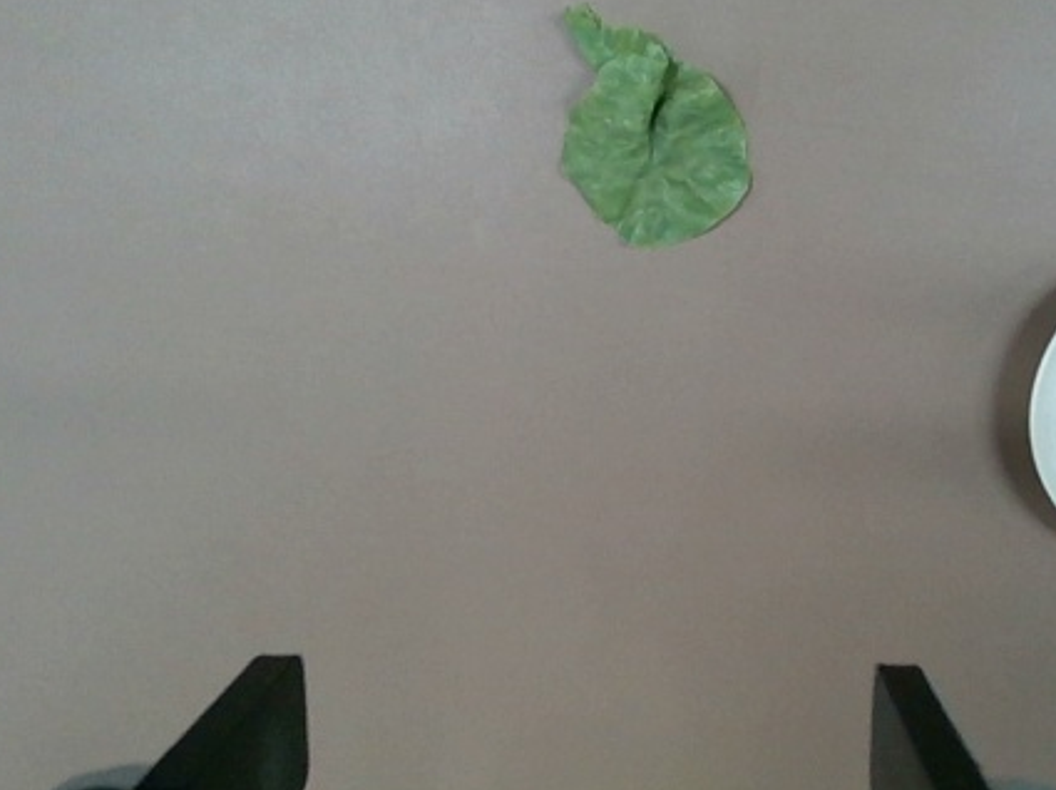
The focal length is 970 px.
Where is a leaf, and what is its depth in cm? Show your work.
Pixel: (657, 140)
Endpoints: (653, 247), (660, 41)
Size in the image = √((660 - 653)² + (247 - 41)²) = 206 px
Actual size ≈ 12.0 cm
Depth = focal length · actual size / size in the image = 970 · 12.0 / 206 = 56.5 cm
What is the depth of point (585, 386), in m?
0.60
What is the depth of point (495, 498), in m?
0.62
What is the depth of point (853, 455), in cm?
60.6
